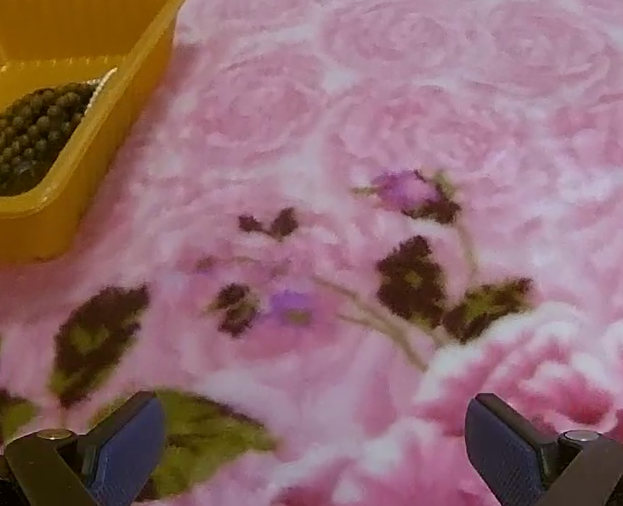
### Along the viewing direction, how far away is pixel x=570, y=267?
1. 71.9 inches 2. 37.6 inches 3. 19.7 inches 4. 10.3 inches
4. 10.3 inches

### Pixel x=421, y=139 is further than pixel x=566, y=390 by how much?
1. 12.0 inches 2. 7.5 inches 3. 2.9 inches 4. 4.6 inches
4. 4.6 inches

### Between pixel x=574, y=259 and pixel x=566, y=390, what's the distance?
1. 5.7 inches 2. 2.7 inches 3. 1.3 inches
2. 2.7 inches

